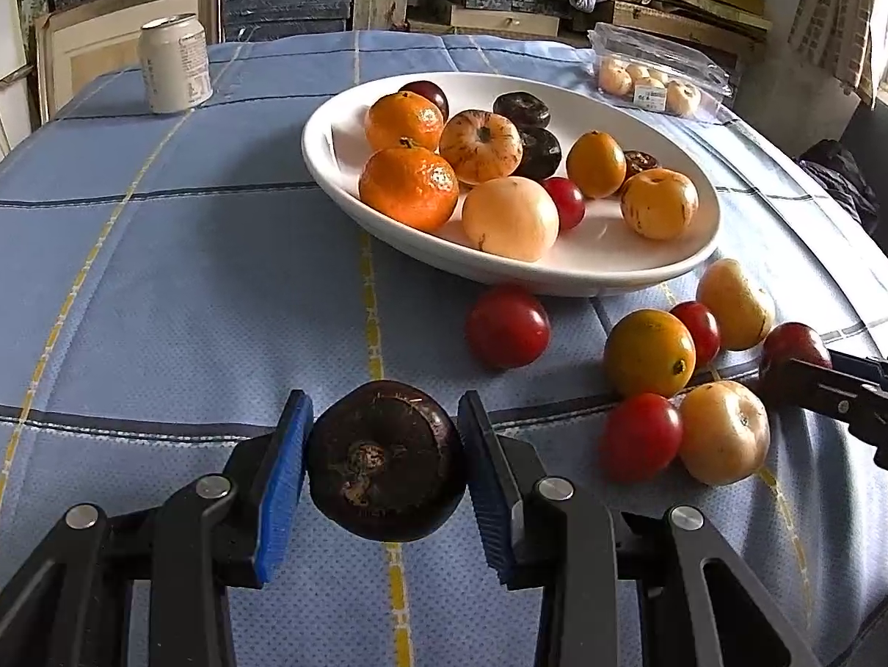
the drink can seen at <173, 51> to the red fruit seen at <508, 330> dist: 36.1 centimeters.
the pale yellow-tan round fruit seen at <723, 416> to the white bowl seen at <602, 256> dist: 11.1 centimeters.
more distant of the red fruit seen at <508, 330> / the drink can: The drink can.
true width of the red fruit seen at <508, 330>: 3.2 centimeters.
